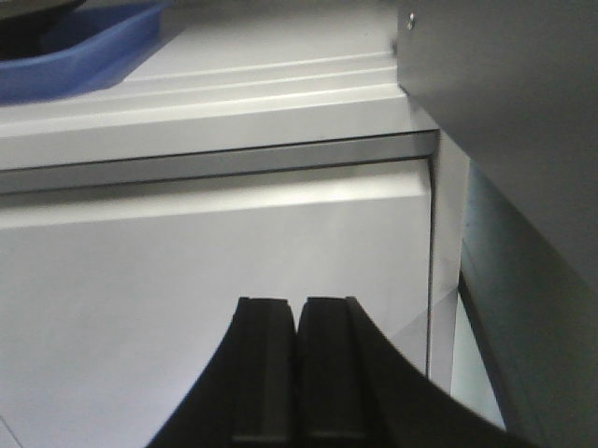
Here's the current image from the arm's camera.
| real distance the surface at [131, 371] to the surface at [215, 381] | 38.7 cm |
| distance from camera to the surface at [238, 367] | 8.4 cm |
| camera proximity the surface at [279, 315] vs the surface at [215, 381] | The surface at [215, 381] |
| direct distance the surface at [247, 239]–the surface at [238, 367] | 25.8 cm |
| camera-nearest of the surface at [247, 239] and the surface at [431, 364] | The surface at [247, 239] |
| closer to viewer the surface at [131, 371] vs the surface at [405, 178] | The surface at [405, 178] |
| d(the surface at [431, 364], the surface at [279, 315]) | 34.7 cm |
